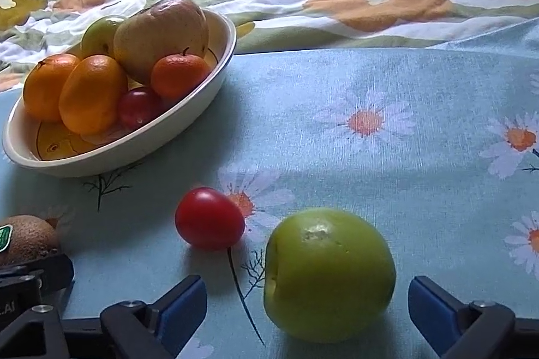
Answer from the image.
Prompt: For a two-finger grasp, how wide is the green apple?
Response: 0.044 m or so.

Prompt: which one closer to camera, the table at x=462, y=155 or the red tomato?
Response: the red tomato

